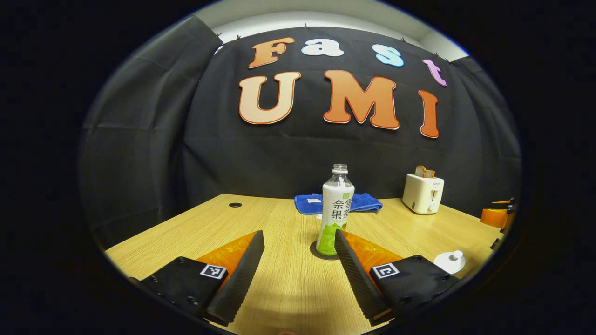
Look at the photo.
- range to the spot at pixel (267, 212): 0.545 meters
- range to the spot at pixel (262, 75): 0.589 meters
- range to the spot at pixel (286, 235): 0.383 meters
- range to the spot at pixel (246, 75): 0.593 meters
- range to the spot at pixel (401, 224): 0.404 meters
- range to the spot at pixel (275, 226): 0.440 meters
